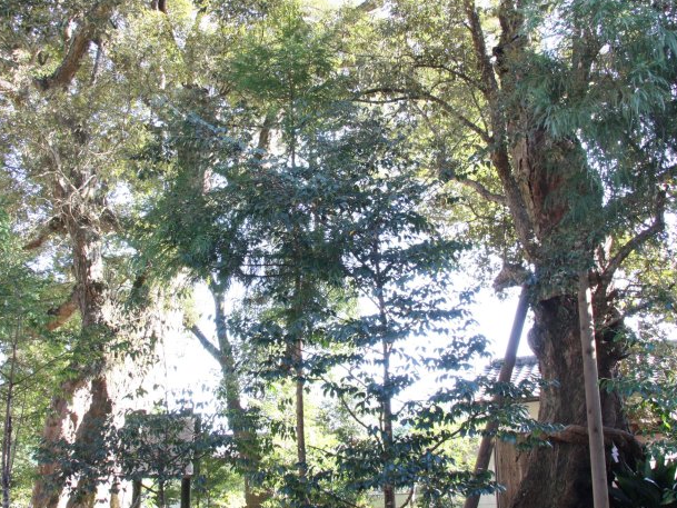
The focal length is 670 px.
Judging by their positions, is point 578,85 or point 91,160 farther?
point 91,160

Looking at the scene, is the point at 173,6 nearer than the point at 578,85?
No

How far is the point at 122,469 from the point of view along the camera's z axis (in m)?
6.75

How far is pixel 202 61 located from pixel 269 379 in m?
6.54

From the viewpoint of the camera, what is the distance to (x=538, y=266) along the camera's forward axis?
7.55 m

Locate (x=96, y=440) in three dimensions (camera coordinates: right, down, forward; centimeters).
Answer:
(-248, 191, 683)

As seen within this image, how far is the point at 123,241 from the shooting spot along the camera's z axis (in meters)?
10.4

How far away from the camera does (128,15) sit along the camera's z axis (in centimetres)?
982

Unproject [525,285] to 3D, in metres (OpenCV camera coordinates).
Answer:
(2.11, 0.35, 7.63)

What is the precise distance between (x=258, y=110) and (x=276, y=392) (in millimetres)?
3322

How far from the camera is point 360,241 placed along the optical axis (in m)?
6.02

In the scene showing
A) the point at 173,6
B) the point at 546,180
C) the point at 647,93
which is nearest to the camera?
the point at 647,93

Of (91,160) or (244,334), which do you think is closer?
(244,334)

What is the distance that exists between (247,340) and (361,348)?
135 centimetres

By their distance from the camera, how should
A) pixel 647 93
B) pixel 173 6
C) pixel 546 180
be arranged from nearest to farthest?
pixel 647 93 < pixel 546 180 < pixel 173 6

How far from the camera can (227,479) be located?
11247 mm

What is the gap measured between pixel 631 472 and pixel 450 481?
2.91 m

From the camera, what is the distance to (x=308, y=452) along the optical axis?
6805 mm

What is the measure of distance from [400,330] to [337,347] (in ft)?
2.16

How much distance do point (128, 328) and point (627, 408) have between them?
6828mm

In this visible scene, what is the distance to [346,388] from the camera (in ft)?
19.1

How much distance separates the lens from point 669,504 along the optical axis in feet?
23.3

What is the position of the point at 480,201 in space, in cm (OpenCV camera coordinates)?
(240, -88, 1136)
